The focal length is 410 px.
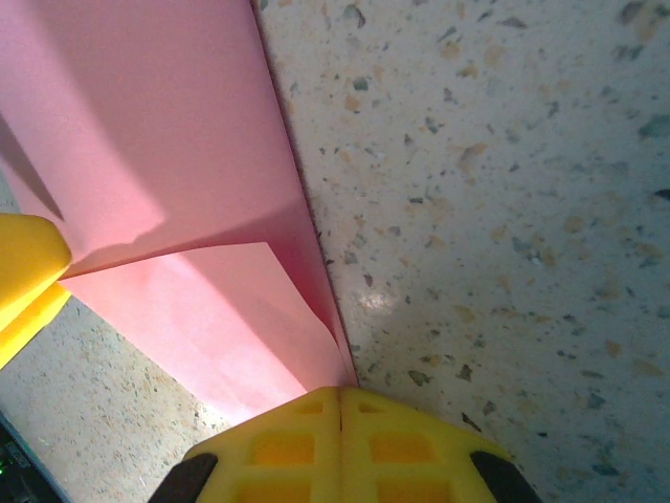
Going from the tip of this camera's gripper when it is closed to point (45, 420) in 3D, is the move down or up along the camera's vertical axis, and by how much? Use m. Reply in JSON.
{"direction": "down", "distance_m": 0.081}

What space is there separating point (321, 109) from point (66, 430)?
283 millimetres

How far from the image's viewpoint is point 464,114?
61mm

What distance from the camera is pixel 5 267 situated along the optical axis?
9.6cm

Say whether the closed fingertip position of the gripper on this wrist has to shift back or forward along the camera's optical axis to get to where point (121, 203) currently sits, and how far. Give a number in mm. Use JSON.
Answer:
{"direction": "forward", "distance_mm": 22}

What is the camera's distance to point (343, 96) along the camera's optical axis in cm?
7.2

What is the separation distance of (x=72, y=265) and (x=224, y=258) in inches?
2.57

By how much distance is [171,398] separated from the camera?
0.15 meters

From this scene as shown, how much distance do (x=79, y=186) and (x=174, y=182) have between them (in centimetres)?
4.5

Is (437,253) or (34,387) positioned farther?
(34,387)

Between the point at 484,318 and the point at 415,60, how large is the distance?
0.140 feet

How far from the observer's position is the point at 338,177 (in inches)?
3.06

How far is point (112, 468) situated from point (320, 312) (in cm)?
20.3

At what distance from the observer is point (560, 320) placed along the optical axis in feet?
0.20

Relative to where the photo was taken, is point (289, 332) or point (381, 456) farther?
point (289, 332)

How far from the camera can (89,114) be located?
112 mm

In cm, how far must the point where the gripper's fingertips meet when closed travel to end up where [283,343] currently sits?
2.0

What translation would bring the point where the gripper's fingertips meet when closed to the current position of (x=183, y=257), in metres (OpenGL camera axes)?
(-0.041, 0.034, -0.014)

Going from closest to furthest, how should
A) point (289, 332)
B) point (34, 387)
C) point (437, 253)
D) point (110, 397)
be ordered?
point (437, 253), point (289, 332), point (110, 397), point (34, 387)

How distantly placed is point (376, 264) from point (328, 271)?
0.01 metres

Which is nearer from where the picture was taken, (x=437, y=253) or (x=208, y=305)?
(x=437, y=253)

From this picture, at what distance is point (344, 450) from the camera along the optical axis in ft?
0.21

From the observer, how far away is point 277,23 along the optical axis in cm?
7.6

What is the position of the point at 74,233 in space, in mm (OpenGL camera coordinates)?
(-84, 7, -130)

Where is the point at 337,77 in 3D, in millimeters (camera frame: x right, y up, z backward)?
(0, 31, -72)

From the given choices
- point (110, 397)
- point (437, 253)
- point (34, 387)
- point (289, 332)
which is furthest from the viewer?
point (34, 387)

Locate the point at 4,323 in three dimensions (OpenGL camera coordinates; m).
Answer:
(-0.081, -0.017, -0.099)
